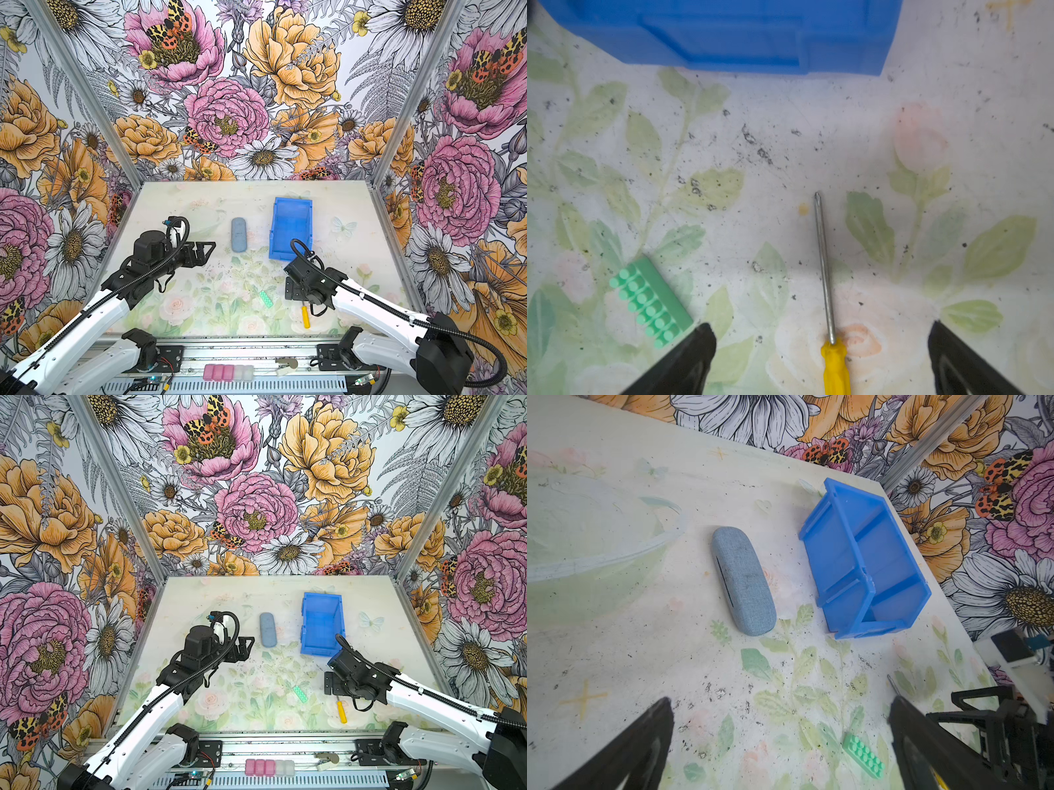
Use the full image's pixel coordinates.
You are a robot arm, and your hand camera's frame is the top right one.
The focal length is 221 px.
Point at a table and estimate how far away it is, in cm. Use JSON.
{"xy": [1023, 137], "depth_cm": 13.8}
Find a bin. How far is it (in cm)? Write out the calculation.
Location: (750, 34)
Endpoints: (582, 37), (893, 37)
Size in pixels = 893 - 582 = 311 px
Actual size ≈ 14.8 cm
Depth = focal length · actual size / size in pixels = 221 · 14.8 / 311 = 10.5 cm
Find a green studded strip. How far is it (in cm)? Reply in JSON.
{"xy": [650, 300], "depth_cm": 15.3}
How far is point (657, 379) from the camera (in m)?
0.063
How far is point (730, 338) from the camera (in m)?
0.164
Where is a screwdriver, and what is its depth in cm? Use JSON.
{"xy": [828, 291], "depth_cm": 15.4}
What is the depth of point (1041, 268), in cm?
14.3
